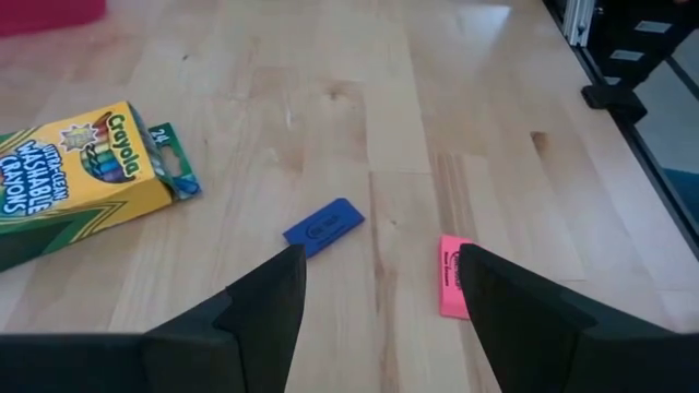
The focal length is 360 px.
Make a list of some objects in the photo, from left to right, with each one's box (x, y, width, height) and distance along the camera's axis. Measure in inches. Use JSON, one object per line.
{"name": "yellow crayon box", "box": [0, 102, 200, 169], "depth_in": 7.5}
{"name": "blue eraser", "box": [284, 198, 81, 60], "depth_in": 8.6}
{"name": "black metal bracket", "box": [581, 85, 67, 38], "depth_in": 12.9}

